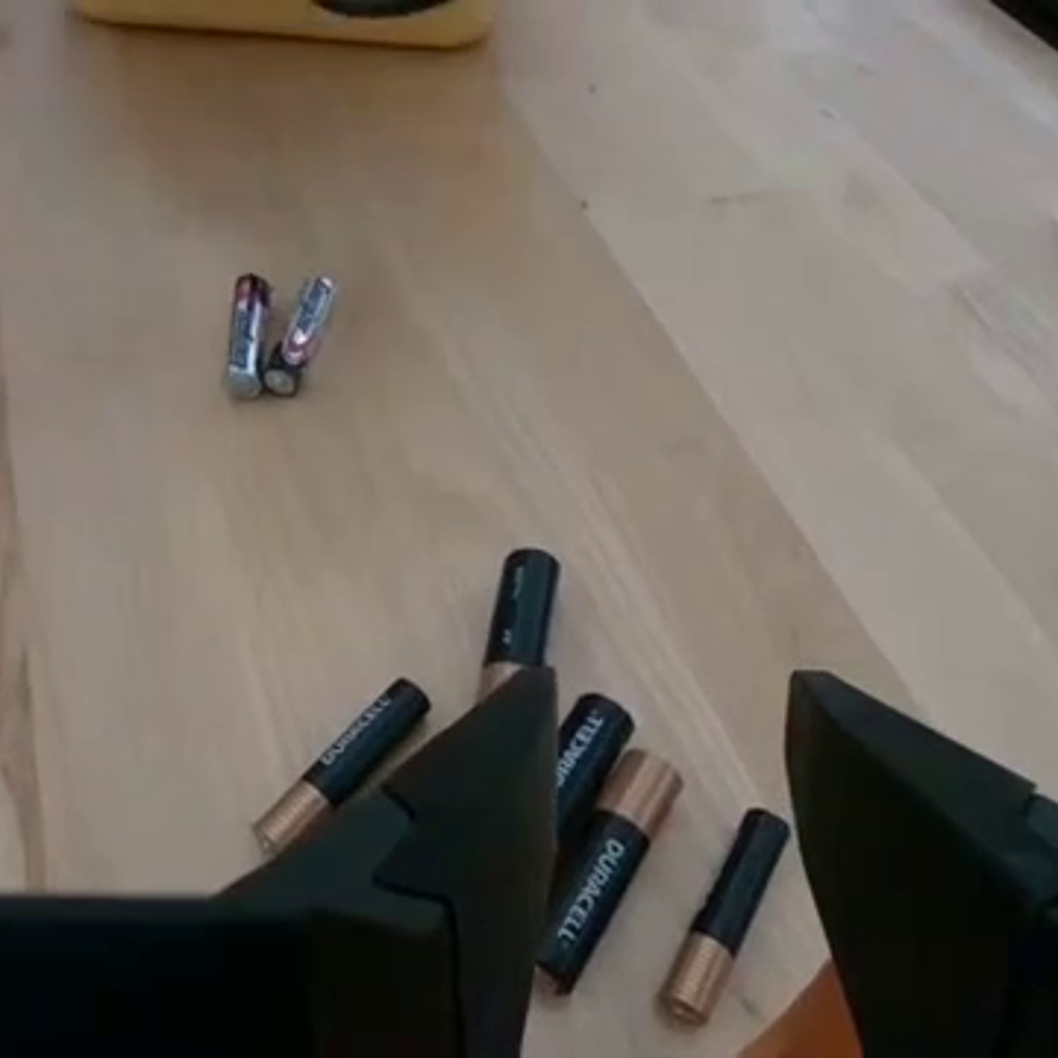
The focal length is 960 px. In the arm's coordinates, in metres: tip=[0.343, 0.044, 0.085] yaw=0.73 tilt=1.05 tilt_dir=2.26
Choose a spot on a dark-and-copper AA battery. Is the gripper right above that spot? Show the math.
Dark-and-copper AA battery: pixel (645, 783)
Going straight down, the gripper lands at: (613, 951)
Offset right in the image ~ 0.007 m
Offset up in the image ~ 0.032 m
Image right, in the arm's axes = (cos(yaw), sin(yaw)) = (cos(0.73), sin(0.73)) = (0.745, 0.667)
Image up, in the arm's axes = (-sin(yaw), cos(yaw)) = (-0.667, 0.745)
Move = offset right * image right + offset up * image up = 0.007 * (0.745, 0.667) + 0.032 * (-0.667, 0.745) = (-0.016, 0.029) m
Goal = tip + move = (0.343, 0.044) + (-0.016, 0.029) = (0.327, 0.073) m
Length of the move = sqrt((-0.016)**2 + 0.029**2) = 0.033 m
Lined up (within 0.02 m)? 0.033 >= 0.02, so no
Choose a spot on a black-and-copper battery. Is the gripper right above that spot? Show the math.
Black-and-copper battery: pixel (389, 718)
Going straight down, the gripper lands at: (613, 951)
Offset right in the image ~ -0.046 m
Offset up in the image ~ 0.043 m
Image right, in the arm's axes = (cos(yaw), sin(yaw)) = (cos(0.73), sin(0.73)) = (0.745, 0.667)
Image up, in the arm's axes = (-sin(yaw), cos(yaw)) = (-0.667, 0.745)
Move = offset right * image right + offset up * image up = -0.046 * (0.745, 0.667) + 0.043 * (-0.667, 0.745) = (-0.063, 0.001) m
Goal = tip + move = (0.343, 0.044) + (-0.063, 0.001) = (0.280, 0.045) m
Length of the move = sqrt((-0.063)**2 + 0.001**2) = 0.063 m
Lined up (within 0.02 m)? 0.063 >= 0.02, so no
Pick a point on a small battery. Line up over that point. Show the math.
Small battery: pixel (298, 348)
Going straight down, the gripper lands at: (613, 951)
Offset right in the image ~ -0.086 m
Offset up in the image ~ 0.153 m
Image right, in the arm's axes = (cos(yaw), sin(yaw)) = (cos(0.73), sin(0.73)) = (0.745, 0.667)
Image up, in the arm's axes = (-sin(yaw), cos(yaw)) = (-0.667, 0.745)
Move = offset right * image right + offset up * image up = -0.086 * (0.745, 0.667) + 0.153 * (-0.667, 0.745) = (-0.166, 0.057) m
Goal = tip + move = (0.343, 0.044) + (-0.166, 0.057) = (0.177, 0.101) m
Length of the move = sqrt((-0.166)**2 + 0.057**2) = 0.176 m
Lined up before the move (within 0.02 m)? 0.176 >= 0.02, so no
